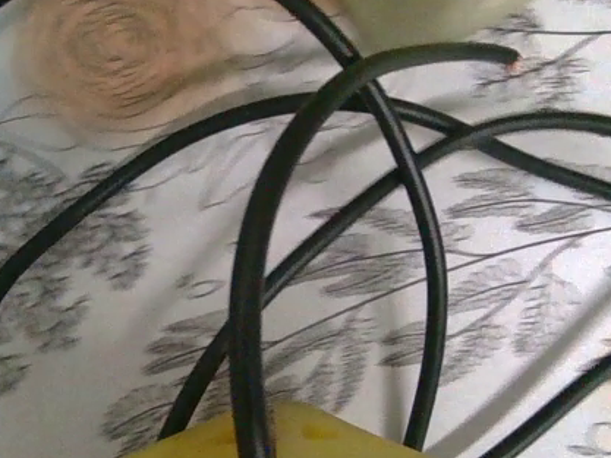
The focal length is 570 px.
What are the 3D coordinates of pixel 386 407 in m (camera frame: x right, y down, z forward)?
(0.014, 0.031, 0.099)

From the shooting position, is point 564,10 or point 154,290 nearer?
point 154,290

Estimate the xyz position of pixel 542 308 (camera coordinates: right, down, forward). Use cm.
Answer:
(4.3, 1.4, 10.7)

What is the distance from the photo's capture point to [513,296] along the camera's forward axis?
0.349ft

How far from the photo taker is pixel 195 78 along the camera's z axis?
0.106 m

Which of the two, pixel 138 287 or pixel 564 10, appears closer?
pixel 138 287

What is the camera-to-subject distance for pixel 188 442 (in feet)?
0.251

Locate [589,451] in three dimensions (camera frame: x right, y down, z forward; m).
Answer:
(0.049, 0.039, 0.103)

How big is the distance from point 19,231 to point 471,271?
0.081 m

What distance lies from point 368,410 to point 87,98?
75 mm

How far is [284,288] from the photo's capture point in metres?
0.101

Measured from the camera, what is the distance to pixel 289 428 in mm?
81

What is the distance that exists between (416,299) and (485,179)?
1.06 inches

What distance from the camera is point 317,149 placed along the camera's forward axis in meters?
0.106

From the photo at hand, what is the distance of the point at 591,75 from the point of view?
0.387 feet

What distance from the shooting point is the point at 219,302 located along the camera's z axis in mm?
98

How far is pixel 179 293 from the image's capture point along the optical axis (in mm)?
98

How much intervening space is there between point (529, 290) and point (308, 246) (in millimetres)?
41

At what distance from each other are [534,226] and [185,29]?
0.076 m

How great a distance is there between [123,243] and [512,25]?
0.088 meters
